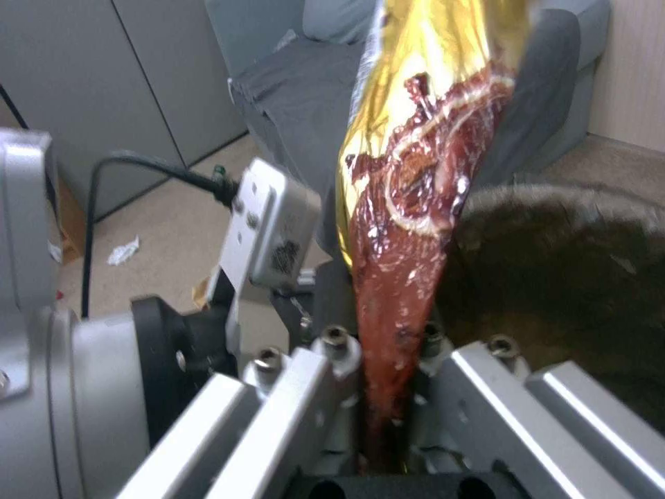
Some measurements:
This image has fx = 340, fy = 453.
> Depth estimate for the point at [584, 100], please.
1. 405.3 cm 2. 92.9 cm 3. 194.0 cm
2
> Can you tell how far the point at [312, 25] is from the camera?
1. 262.5 cm 2. 70.8 cm 3. 136.4 cm
3
> hey which is further back, the point at [59, 103] or the point at [592, 23]
1. the point at [59, 103] 2. the point at [592, 23]
1
> Figure out whether the point at [120, 240] or the point at [273, 117] is nearer the camera.
1. the point at [120, 240] 2. the point at [273, 117]
2
> Taking 50 cm as the threshold, is the point at [176, 278] beyond it from the camera?
1. Yes 2. No
1
